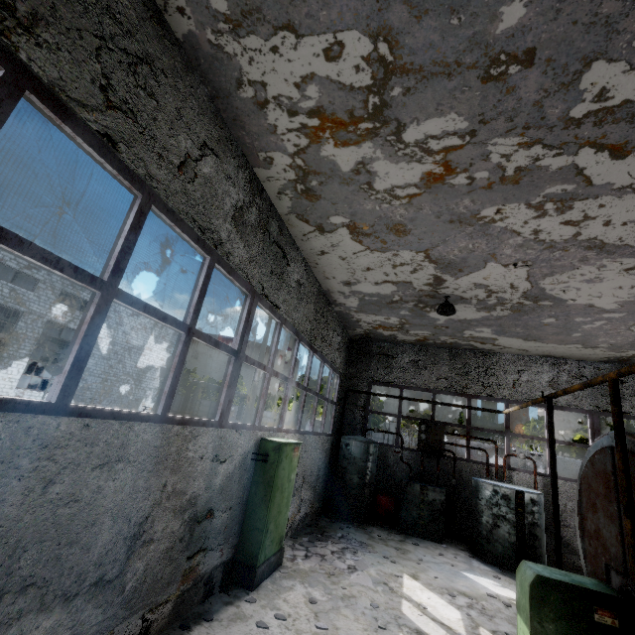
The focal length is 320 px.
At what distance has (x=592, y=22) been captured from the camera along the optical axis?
2990 millimetres

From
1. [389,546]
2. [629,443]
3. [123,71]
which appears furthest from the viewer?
[389,546]

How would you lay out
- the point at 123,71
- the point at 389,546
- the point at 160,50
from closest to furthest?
the point at 123,71 → the point at 160,50 → the point at 389,546

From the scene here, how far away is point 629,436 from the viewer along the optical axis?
5.26 meters

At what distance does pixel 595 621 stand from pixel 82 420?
291 inches

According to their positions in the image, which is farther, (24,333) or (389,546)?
(24,333)

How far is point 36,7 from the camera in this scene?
2.44 m

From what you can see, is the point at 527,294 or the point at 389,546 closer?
the point at 527,294

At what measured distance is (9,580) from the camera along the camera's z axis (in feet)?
8.30

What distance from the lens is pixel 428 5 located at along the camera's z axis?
121 inches

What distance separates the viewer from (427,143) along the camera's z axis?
449cm

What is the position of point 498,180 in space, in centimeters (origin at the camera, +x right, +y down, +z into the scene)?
(278, -211, 487)

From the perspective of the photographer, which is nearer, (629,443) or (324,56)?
(324,56)

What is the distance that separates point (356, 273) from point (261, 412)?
14.1 feet

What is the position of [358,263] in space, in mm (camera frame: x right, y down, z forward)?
(1039, -1364, 8008)

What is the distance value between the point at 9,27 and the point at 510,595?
11988 mm

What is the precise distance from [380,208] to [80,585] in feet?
21.3

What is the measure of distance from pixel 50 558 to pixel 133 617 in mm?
1695

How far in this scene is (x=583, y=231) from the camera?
18.3 ft

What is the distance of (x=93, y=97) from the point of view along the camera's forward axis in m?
2.89

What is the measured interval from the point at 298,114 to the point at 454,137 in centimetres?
218

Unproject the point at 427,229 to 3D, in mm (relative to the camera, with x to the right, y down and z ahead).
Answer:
(2172, -1739, 6289)

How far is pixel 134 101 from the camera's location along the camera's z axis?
10.8 ft
